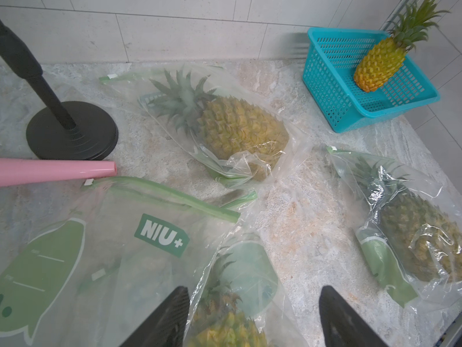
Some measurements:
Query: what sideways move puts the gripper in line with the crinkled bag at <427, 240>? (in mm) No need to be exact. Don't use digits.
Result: Right two hundred seventy-six millimetres.
